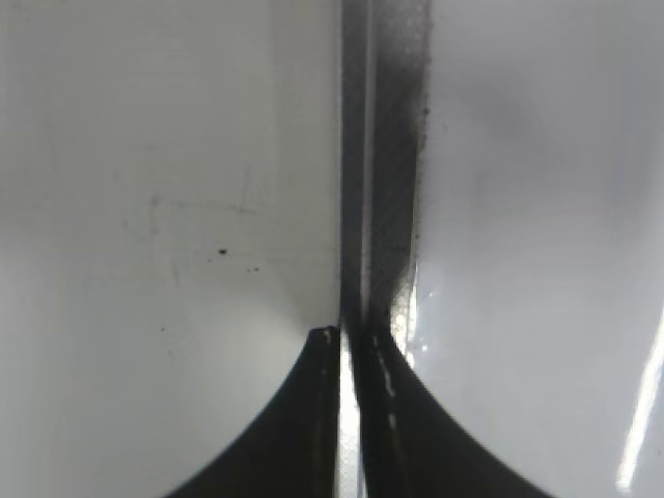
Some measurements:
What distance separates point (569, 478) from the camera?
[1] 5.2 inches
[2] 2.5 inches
[1] 5.2 inches

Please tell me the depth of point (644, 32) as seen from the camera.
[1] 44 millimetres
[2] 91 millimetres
[2] 91 millimetres

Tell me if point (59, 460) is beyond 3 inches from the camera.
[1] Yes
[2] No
[1] Yes

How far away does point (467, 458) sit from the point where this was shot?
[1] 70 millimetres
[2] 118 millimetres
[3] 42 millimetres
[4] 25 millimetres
[1] 70 millimetres

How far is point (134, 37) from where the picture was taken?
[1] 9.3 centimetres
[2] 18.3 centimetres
[1] 9.3 centimetres

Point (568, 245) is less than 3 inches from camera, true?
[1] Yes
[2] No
[2] No

